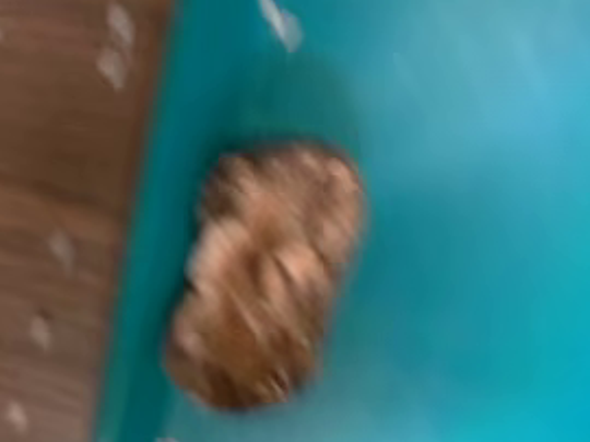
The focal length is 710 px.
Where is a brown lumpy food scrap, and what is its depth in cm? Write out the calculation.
Location: (261, 272)
Edge pixels: (230, 410), (300, 143)
Size in the image = √((300 − 230)² + (410 − 143)²) = 276 px
Physical size ≈ 6.5 cm
Depth = focal length × physical size / size in the image = 710 × 6.5 / 276 = 16.7 cm
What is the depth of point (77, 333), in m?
0.185
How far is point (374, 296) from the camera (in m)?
0.182
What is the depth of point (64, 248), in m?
0.177
